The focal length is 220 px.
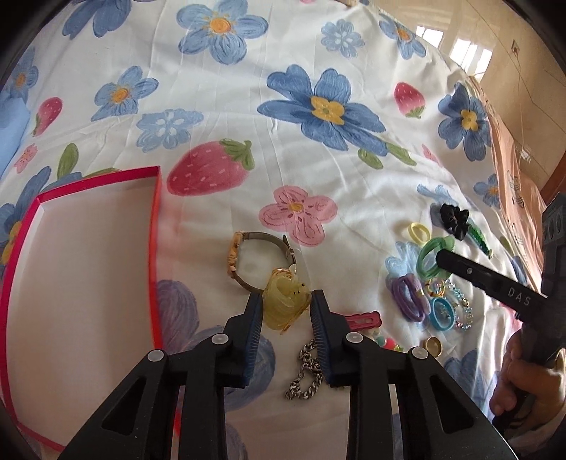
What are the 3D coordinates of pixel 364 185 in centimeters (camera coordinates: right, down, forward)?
(10.7, -7.9, 28.1)

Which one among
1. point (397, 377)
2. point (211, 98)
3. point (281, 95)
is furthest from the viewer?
point (281, 95)

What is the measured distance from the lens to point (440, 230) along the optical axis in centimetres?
26.9

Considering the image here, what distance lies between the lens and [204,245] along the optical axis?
7.53 inches

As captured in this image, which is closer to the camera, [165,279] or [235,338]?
[235,338]

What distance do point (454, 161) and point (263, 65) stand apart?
59.4 cm

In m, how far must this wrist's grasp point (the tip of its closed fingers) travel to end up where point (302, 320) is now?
0.045

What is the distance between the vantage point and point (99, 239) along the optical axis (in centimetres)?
16.3

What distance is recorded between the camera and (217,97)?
326 millimetres

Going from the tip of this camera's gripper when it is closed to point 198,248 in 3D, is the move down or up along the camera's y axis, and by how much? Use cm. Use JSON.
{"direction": "up", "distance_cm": 2.9}

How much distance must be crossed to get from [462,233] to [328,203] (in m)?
0.235

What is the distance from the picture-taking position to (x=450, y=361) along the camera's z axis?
14.6 cm

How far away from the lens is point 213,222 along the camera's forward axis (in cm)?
20.8

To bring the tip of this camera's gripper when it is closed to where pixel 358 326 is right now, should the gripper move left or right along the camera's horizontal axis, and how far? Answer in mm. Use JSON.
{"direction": "right", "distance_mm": 58}

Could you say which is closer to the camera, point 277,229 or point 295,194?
point 277,229

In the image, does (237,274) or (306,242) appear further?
(306,242)

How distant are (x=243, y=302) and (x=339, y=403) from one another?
10.7cm

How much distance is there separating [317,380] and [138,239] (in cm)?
19.9

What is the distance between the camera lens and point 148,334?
0.131 metres

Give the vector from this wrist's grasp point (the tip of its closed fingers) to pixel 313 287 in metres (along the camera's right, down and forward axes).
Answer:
(0.023, 0.004, 0.052)

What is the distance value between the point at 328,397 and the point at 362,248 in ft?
0.481

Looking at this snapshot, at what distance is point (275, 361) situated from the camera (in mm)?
139

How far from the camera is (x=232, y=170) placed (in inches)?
10.05

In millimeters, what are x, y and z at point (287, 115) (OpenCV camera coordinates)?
(0, -234, 355)

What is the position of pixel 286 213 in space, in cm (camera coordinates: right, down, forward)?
(0.0, -3.0, 22.5)

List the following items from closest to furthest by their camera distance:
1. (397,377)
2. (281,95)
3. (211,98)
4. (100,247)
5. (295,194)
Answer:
(397,377) → (100,247) → (295,194) → (211,98) → (281,95)

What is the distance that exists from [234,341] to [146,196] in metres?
0.207
